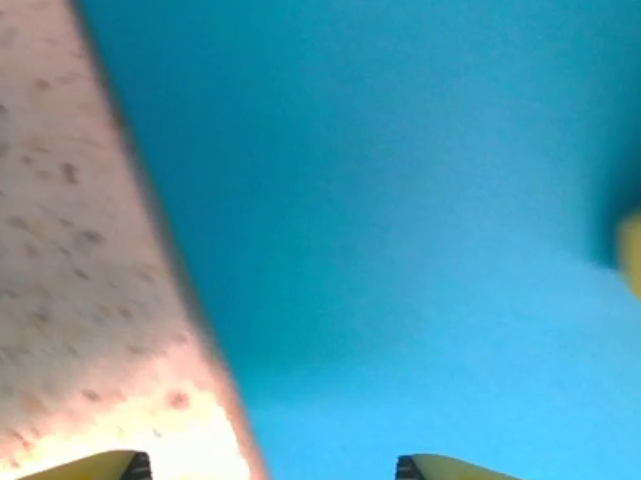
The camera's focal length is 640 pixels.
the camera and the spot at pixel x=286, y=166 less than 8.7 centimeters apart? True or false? false
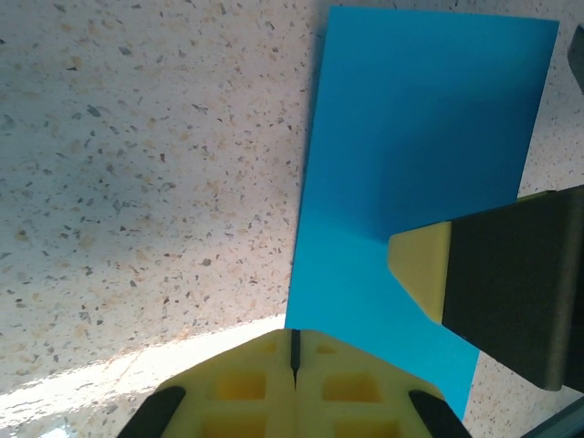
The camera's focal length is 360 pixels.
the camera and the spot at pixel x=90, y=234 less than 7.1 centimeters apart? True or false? false
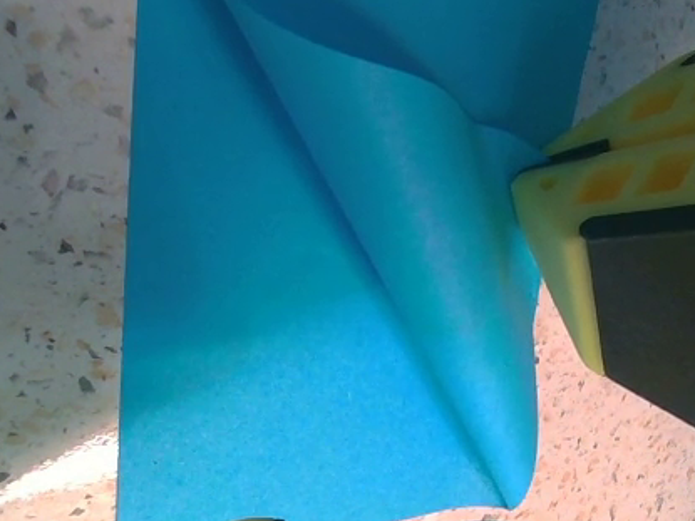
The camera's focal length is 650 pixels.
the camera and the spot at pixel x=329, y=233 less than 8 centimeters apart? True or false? false
